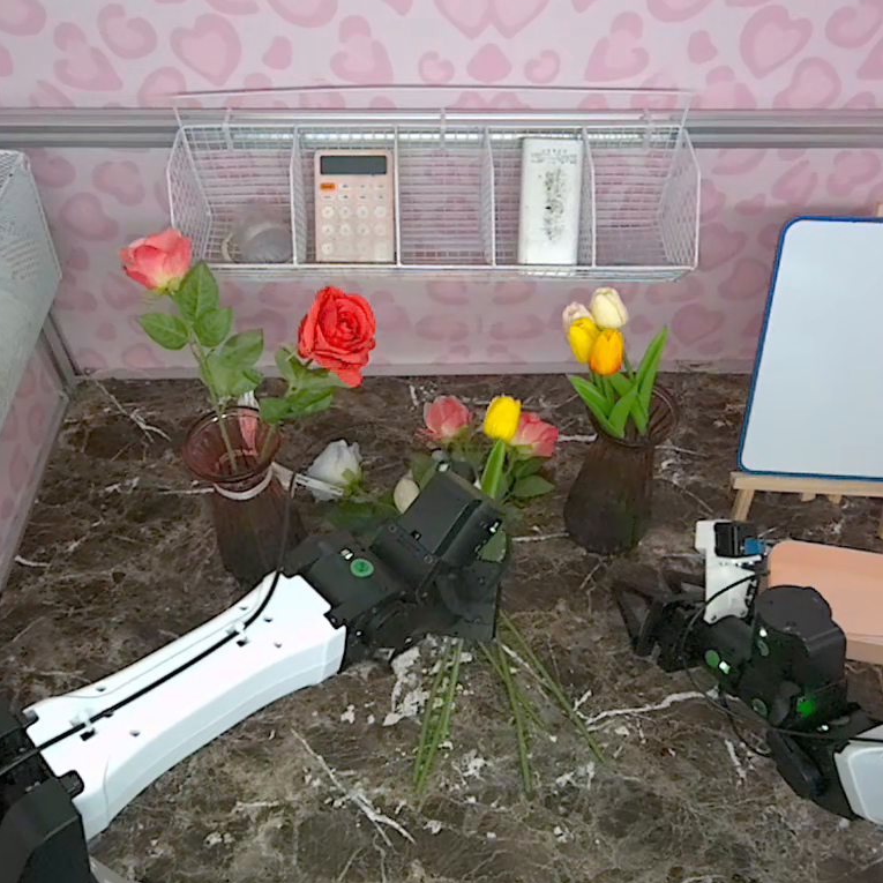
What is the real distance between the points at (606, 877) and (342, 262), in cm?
68.3
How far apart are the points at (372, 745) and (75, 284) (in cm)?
72.0
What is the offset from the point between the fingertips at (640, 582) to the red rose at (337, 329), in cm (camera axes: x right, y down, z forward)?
-29.2, -23.9, -14.3
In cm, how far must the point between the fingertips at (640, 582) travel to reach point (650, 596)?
8.3
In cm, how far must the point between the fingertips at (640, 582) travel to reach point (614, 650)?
11.7
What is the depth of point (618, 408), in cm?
86.9
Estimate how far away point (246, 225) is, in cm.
96.4
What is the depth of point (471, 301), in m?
1.185
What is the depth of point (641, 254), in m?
1.009
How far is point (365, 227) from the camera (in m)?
0.960
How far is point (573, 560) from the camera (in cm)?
103.2
